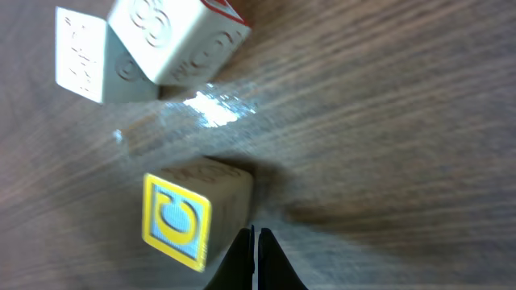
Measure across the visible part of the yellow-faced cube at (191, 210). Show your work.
Actual span ~ 4.0 cm
Edges: (175, 258), (208, 160)
Span in pixels = sqrt((208 - 175)**2 + (258 - 160)**2) = 103 px
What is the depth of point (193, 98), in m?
0.12
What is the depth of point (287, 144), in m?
0.10
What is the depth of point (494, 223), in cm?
7.5
